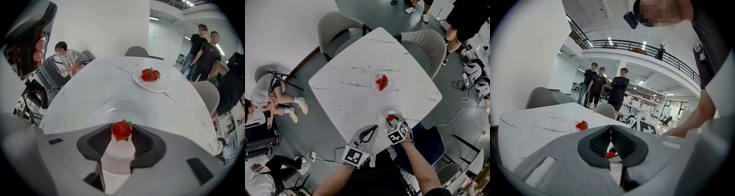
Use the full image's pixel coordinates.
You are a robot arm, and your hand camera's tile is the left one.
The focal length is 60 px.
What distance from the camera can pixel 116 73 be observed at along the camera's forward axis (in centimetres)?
26.7

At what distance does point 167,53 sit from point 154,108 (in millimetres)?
4881

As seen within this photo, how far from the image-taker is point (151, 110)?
0.143 meters

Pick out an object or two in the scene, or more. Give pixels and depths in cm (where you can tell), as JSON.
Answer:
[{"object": "empty white plate", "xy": [117, 110], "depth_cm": 15.0}, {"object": "red strawberry", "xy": [121, 130]}]

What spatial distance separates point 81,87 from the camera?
0.721 ft

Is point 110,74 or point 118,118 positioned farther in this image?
point 110,74

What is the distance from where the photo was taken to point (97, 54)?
110.6cm

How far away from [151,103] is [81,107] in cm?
21.1

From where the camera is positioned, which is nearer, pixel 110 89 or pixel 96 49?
pixel 110 89

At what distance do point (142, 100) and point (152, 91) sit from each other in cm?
5.6

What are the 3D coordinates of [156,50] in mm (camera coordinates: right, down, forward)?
(2231, -2948, 2813)

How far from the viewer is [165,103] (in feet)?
0.497

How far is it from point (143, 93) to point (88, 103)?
7.15 inches

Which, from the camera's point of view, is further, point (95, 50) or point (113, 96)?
point (95, 50)

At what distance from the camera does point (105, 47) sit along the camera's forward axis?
0.983 metres

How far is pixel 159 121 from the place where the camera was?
0.123 meters

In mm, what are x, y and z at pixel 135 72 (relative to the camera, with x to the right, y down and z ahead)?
(67, -121, 268)

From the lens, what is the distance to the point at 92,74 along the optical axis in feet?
0.917
